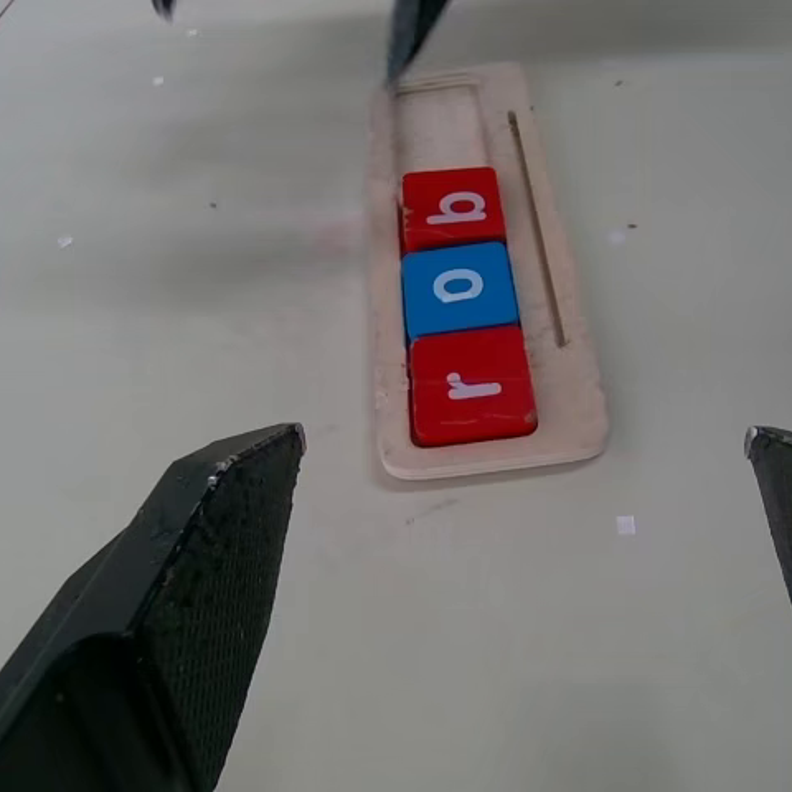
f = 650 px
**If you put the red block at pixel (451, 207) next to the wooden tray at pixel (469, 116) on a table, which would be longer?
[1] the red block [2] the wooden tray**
[2]

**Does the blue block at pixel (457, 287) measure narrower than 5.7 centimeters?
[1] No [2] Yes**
[2]

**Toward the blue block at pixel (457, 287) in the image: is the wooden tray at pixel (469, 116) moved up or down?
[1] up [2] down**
[2]

